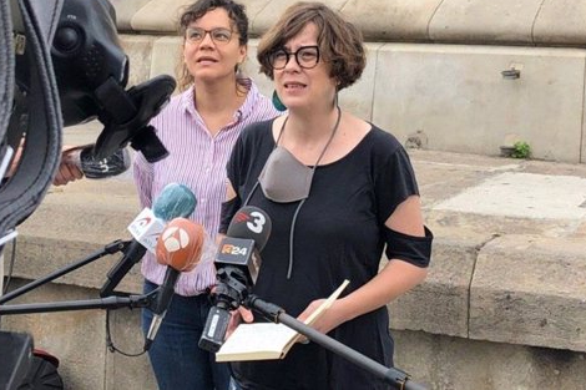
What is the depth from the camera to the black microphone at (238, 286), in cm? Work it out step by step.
Edge pixels: (253, 206), (211, 352)
Actual span parallel to the image plane ≈ 35.7 cm
Span in the image = √((253 - 211)² + (352 - 206)²) = 152 px
Focal length ≈ 1210 px
Depth = focal length × actual span / span in the image = 1210 × 35.7 / 152 = 284.2 cm
